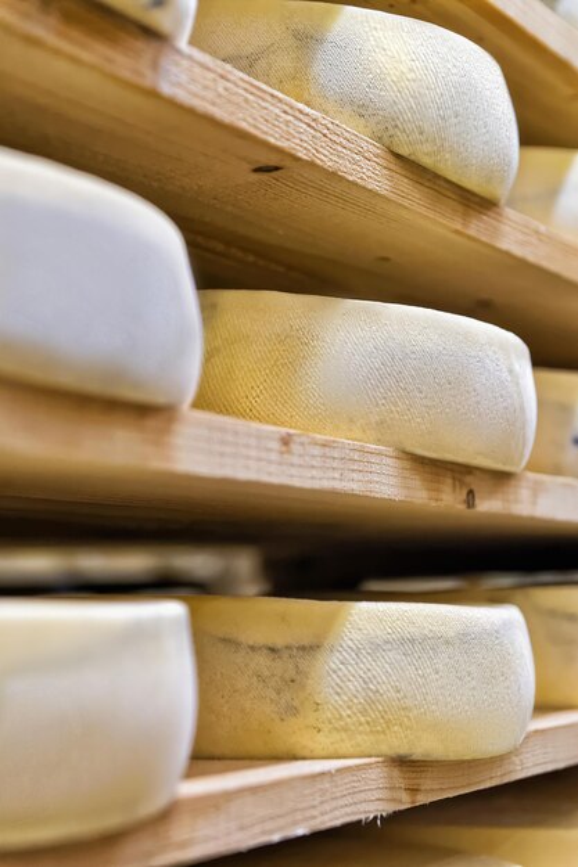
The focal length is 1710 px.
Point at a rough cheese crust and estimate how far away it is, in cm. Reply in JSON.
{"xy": [358, 680], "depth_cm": 112.1}
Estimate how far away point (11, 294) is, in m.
0.90
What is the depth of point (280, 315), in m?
1.15
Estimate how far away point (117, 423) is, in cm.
96.6
